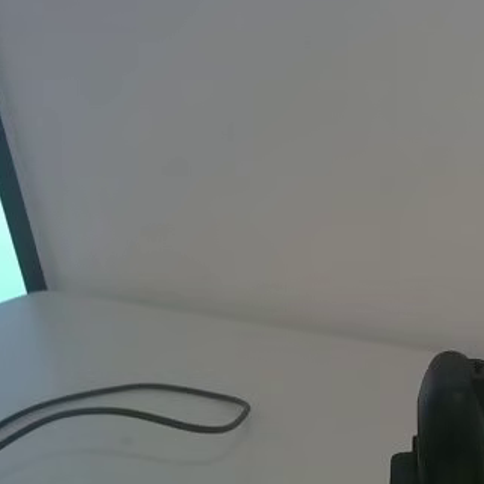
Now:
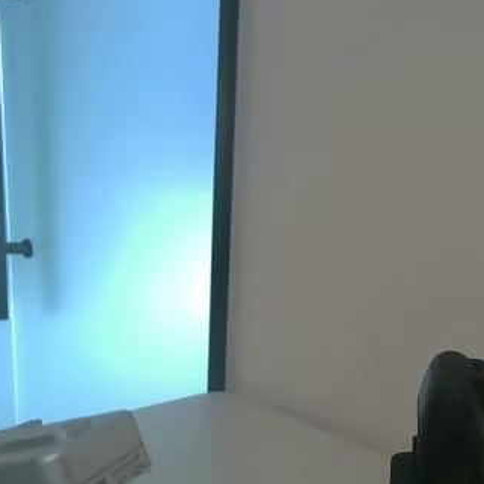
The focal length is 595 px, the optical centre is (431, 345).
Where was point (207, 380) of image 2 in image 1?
[23, 281]
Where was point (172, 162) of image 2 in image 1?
out of view
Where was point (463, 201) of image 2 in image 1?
[244, 32]
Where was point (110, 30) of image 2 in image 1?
out of view
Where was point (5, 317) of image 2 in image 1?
out of view
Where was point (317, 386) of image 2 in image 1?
[145, 262]
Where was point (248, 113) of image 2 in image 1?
out of view
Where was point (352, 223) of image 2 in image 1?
[133, 76]
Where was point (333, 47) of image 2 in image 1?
out of view
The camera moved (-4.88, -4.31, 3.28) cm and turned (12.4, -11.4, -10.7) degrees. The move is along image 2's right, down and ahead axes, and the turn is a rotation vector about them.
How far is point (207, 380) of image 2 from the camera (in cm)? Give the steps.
In image 1: (23, 281)
Lens distortion: too large to triangulate
Depth ≈ 89.7 cm
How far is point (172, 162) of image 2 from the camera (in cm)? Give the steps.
In image 1: out of view, so can't triangulate
Depth ≈ 102.8 cm
